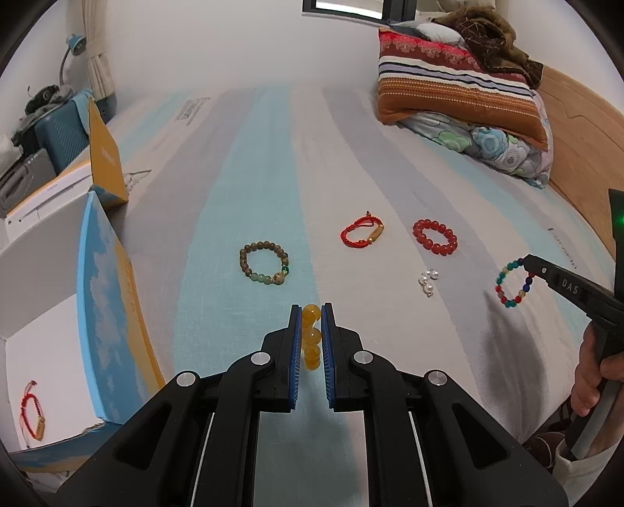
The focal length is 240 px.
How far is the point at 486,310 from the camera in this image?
0.247 m

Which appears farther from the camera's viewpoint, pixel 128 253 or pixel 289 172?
pixel 289 172

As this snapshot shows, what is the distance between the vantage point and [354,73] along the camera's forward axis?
894mm

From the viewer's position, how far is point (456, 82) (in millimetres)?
538

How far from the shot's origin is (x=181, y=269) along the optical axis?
0.837 ft

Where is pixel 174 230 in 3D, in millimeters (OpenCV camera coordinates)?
(-193, -37, 299)

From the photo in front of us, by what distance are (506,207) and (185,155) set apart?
795 mm

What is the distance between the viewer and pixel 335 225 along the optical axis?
0.324 m

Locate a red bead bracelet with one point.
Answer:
(435,237)

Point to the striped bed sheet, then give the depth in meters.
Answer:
(273, 176), 0.414 meters

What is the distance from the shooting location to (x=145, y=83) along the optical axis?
718 mm

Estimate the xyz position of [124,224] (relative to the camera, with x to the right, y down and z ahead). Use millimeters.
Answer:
(-303, -52, 303)

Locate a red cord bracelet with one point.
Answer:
(361, 234)

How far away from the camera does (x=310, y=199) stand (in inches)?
14.40

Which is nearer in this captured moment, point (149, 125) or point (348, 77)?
point (149, 125)

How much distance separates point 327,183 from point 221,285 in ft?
0.858

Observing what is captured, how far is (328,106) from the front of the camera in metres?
0.771

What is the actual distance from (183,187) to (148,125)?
1.877 feet

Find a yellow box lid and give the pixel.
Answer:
(105, 156)

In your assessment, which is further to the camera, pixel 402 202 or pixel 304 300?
pixel 402 202

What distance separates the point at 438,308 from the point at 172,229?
14.30 inches

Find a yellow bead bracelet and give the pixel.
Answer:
(310,339)

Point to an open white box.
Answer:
(47, 351)
